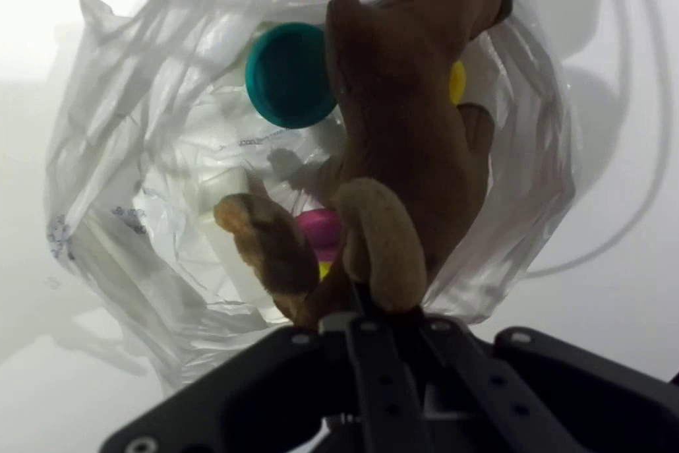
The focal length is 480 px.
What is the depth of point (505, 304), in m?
0.428
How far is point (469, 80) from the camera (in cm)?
29.3
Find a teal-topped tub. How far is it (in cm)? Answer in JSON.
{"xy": [291, 76], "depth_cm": 23.4}
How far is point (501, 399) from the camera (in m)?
0.092
